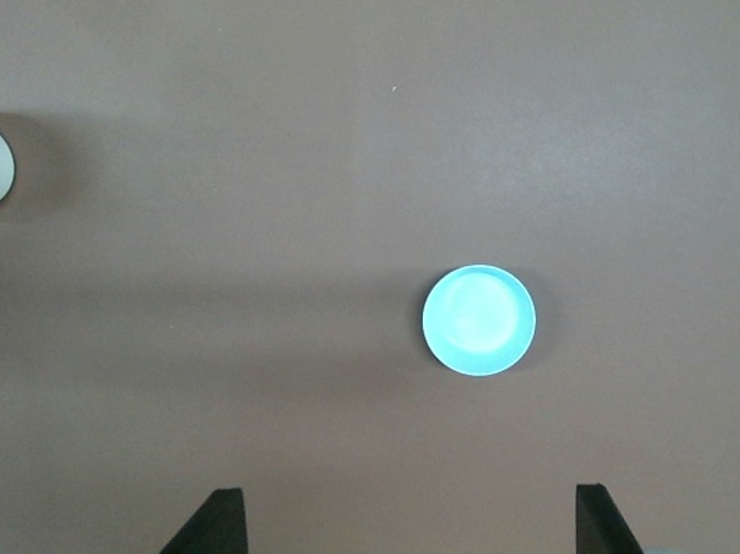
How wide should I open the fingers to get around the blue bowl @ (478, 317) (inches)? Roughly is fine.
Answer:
5 inches
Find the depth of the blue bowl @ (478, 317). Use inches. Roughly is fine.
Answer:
25 inches
